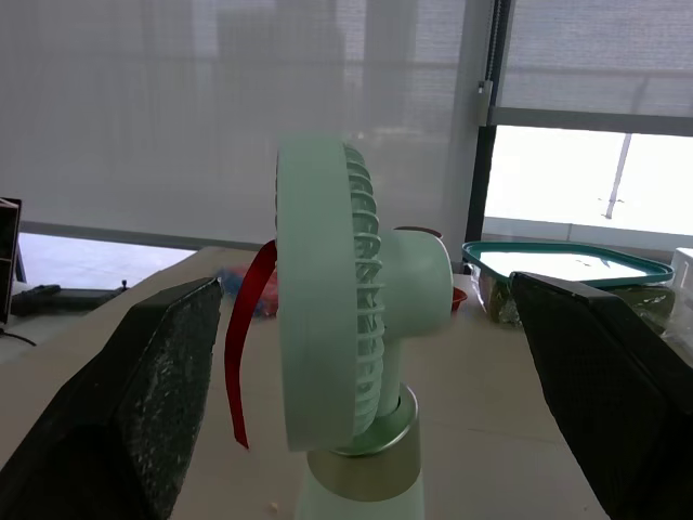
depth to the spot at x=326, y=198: 113 mm
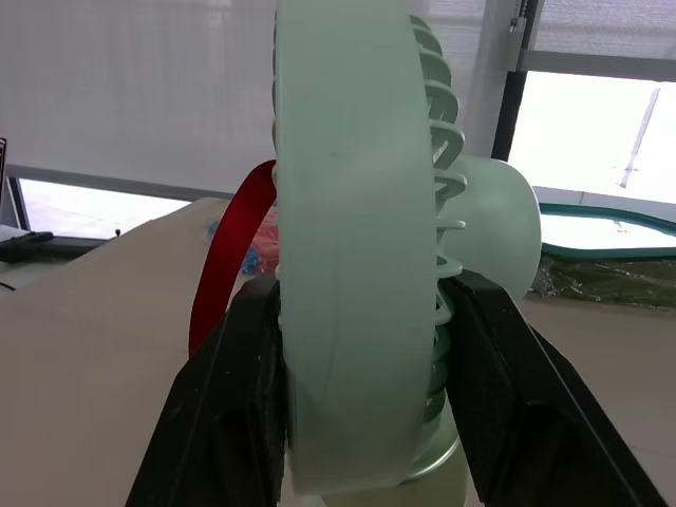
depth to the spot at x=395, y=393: 66 mm
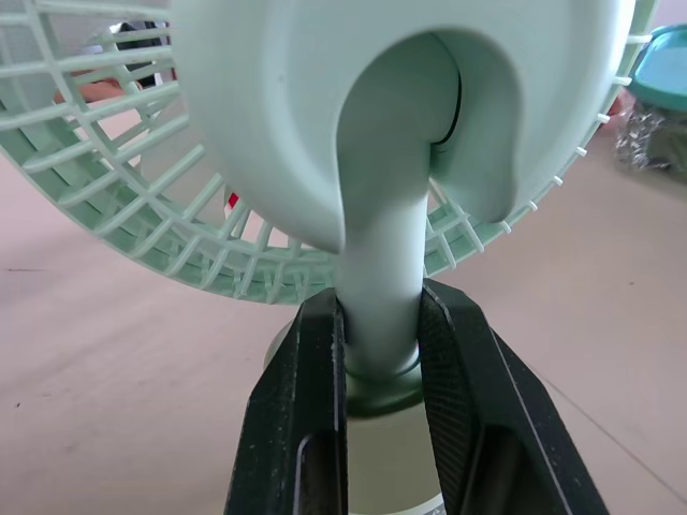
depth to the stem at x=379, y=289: 78 mm
